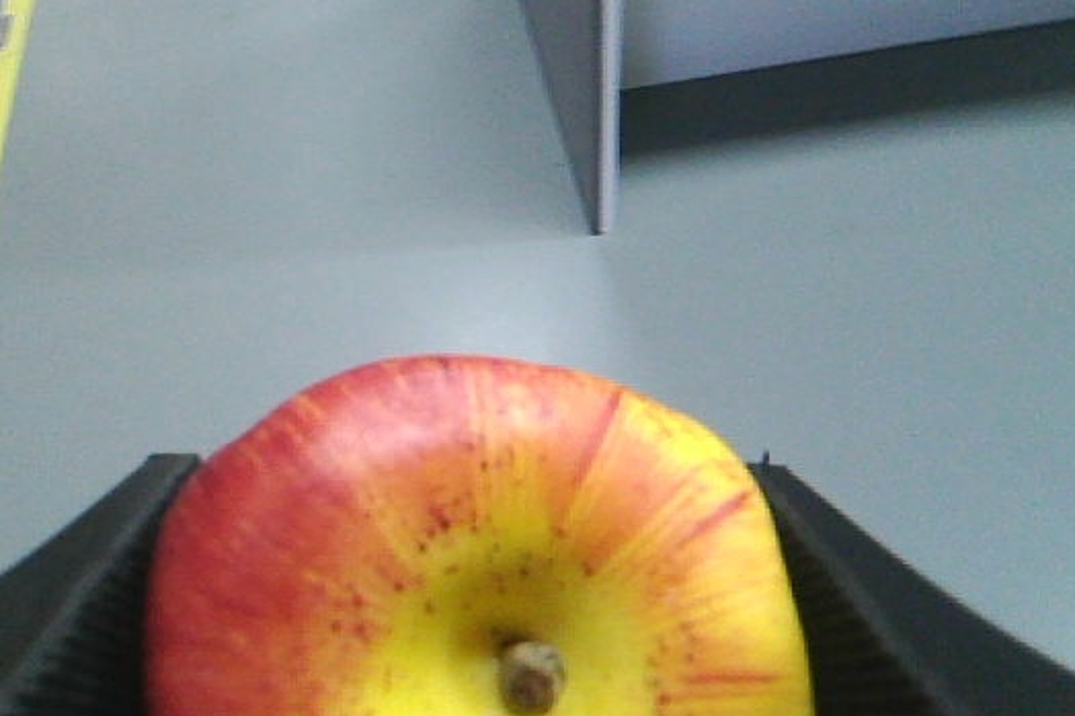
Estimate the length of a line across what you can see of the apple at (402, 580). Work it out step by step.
Real size ≈ 6.2 cm
Opposite edges: (150, 580), (786, 580)
Apparent size = 786 - 150 = 636 px
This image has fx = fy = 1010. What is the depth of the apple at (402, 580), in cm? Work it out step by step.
Distance = focal length · real size / apparent size = 1010 · 6.2 / 636 = 9.8 cm
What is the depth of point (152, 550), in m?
0.103
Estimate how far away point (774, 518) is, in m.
0.106
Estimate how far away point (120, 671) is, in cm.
9.3
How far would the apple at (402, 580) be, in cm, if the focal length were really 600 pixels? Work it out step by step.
Distance = focal length · real size / apparent size = 600 · 6.2 / 636 = 5.8 cm
